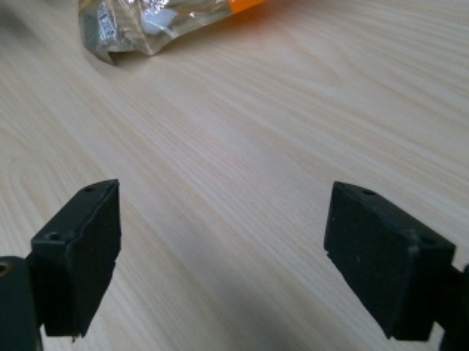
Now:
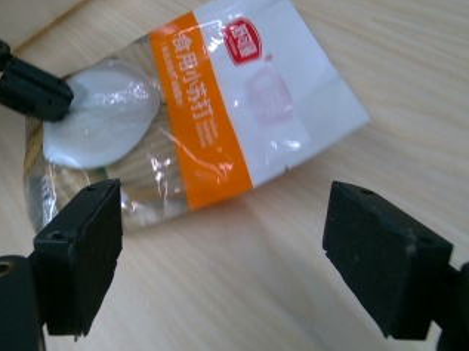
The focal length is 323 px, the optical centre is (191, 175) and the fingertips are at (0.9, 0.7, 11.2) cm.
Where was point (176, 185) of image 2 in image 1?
out of view
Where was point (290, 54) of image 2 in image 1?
out of view
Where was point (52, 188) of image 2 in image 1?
[110, 13]
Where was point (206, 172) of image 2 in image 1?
out of view
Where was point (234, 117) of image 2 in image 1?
out of view
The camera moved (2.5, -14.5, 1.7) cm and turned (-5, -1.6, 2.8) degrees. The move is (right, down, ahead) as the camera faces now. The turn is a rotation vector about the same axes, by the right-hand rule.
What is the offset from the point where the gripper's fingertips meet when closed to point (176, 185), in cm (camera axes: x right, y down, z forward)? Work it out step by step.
In image 1: out of view, so can't triangulate
Estimated depth ≈ 18.0 cm
Right of the camera = (x − centre x) × depth / focal length = (176 − 191) × 18.0 / 323 = -0.8 cm
Down from the camera = (y − centre y) × depth / focal length = (185 − 175) × 18.0 / 323 = 0.6 cm
From the fingertips = (right, down, depth) − fingertips = (-0.8, 0.6, 18.0) − (0.9, 0.7, 11.2) = (-1.7, -0.1, 6.8) cm
Between the fingers? no
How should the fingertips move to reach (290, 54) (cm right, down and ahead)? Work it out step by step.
In image 1: out of view, so can't triangulate
Estimated depth ≈ 19.3 cm
Right of the camera = (x − centre x) × depth / focal length = (290 − 191) × 19.3 / 323 = 5.9 cm
Down from the camera = (y − centre y) × depth / focal length = (54 − 175) × 19.3 / 323 = -7.2 cm
From the fingertips = (right, down, depth) − fingertips = (5.9, -7.2, 19.3) − (0.9, 0.7, 11.2) = (5.0, -7.9, 8.1) cm
Between the fingers? no
